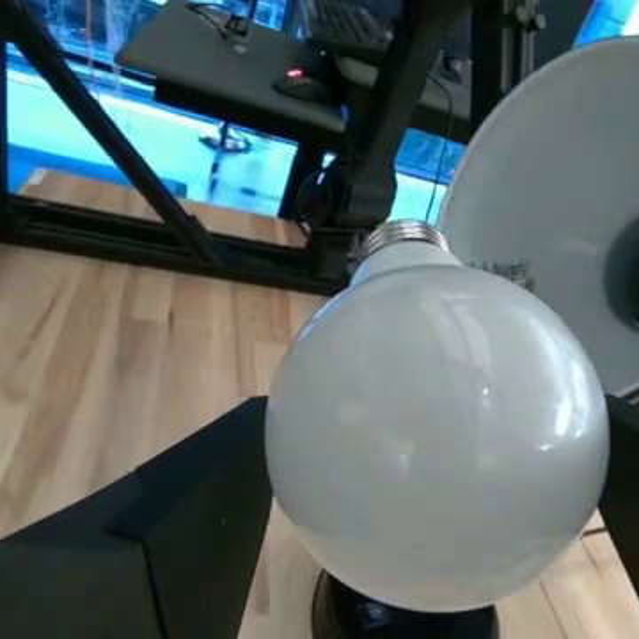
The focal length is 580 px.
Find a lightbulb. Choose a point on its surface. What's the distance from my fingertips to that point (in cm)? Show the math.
Where the fingertips would meet: at (436, 421), depth: about 10.9 cm
Lightbulb: at (437, 437), depth: about 7.9 cm
Ahead = object depth - fingertip depth = 7.9 - 10.9 = -3.0 cm
Right of the fingertips: about -0.3 cm
Down from the fingertips: about -0.3 cm
Total distance = sqrt(ahead^2 + right^2 + down^2) = sqrt((-3.0)^2 + (-0.3)^2 + (-0.3)^2) = 3.0 cm
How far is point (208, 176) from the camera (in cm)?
275.9
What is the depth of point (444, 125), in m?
0.984
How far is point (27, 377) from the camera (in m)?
0.462
